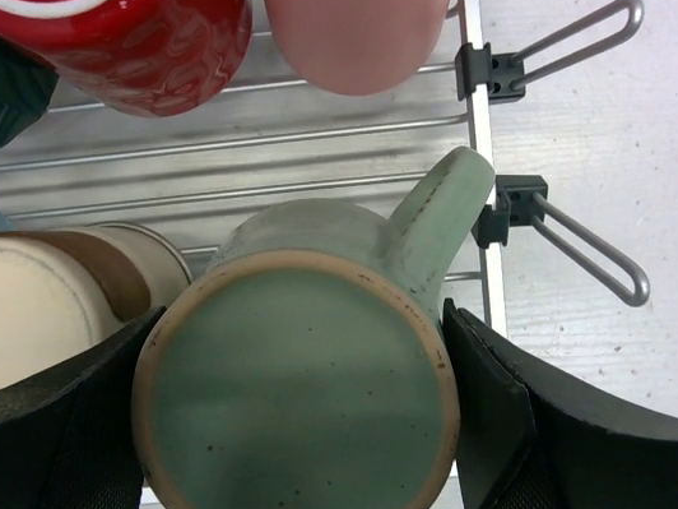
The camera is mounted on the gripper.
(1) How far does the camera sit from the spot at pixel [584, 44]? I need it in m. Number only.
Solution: 0.264
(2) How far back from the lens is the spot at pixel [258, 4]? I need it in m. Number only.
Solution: 0.267
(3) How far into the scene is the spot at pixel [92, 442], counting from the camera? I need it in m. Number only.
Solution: 0.101
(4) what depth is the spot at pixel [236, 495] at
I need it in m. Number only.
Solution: 0.108
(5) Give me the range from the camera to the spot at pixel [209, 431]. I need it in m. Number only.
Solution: 0.107
